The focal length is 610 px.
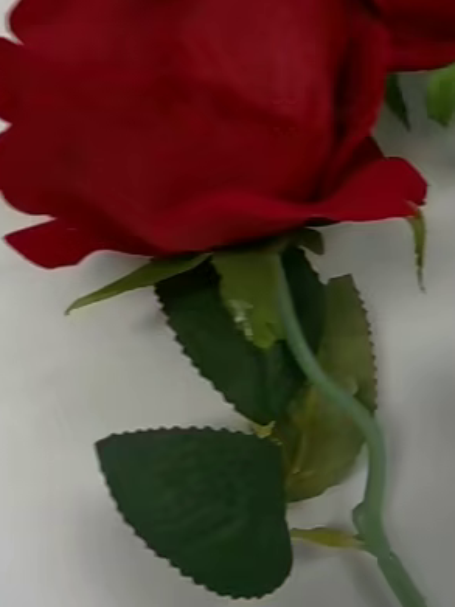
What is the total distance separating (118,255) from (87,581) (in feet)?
0.288

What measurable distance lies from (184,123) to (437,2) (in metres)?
0.060

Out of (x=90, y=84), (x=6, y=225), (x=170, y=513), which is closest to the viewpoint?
(x=90, y=84)

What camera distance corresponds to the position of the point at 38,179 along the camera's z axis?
0.118 metres

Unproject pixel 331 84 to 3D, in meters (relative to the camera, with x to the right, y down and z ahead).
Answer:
(0.021, -0.044, 0.117)

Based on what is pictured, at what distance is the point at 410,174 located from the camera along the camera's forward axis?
0.367 feet

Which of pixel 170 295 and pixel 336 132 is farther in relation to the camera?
pixel 170 295

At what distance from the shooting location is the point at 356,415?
0.154 metres

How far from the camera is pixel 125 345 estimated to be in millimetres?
166

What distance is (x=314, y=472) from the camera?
0.161 meters

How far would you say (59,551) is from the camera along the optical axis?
0.557 feet

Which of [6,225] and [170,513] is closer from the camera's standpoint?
[170,513]

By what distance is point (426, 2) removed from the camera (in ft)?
0.388

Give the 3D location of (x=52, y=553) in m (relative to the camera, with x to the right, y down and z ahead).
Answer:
(-0.047, 0.066, 0.170)

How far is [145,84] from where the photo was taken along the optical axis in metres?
0.101

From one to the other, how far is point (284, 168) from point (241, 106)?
1.5 centimetres

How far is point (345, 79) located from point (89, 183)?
5.8 cm

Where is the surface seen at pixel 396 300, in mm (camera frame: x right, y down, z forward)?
(46, -1, 168)

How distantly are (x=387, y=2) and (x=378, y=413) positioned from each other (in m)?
0.105

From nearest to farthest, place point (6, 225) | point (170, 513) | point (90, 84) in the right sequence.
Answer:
point (90, 84)
point (170, 513)
point (6, 225)

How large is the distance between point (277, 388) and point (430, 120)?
0.279 feet

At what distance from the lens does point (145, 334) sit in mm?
166

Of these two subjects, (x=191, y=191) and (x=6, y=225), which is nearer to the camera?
(x=191, y=191)
